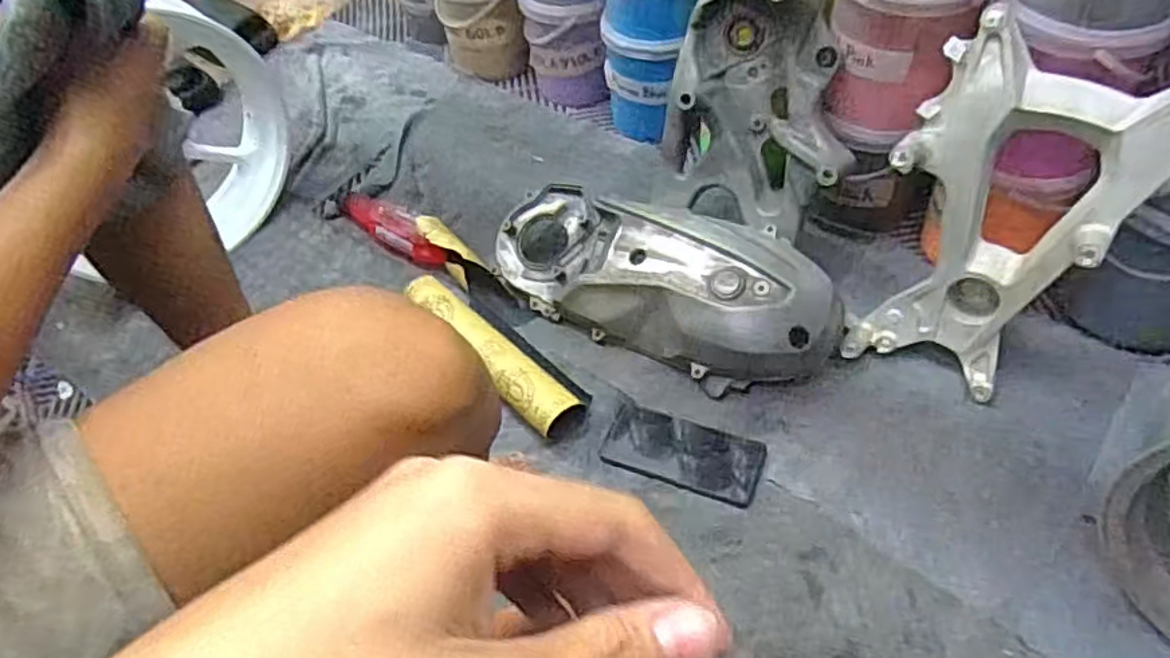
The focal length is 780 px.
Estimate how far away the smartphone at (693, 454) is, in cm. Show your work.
Opposite edges: (609, 428), (761, 478)
Actual size parallel to the image plane ≈ 17.4 cm
Size in the image = √((761 − 609)² + (478 − 428)²) = 160 px
Depth = focal length × actual size ÷ size in the image = 780 × 17.4 ÷ 160 = 84.8 cm
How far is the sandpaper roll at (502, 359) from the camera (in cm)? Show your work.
Opposite edges: (411, 281), (578, 428)
Actual size parallel to the image plane ≈ 26.2 cm
Size in the image = √((578 − 411)² + (428 − 281)²) = 222 px
Depth = focal length × actual size ÷ size in the image = 780 × 26.2 ÷ 222 = 92.1 cm
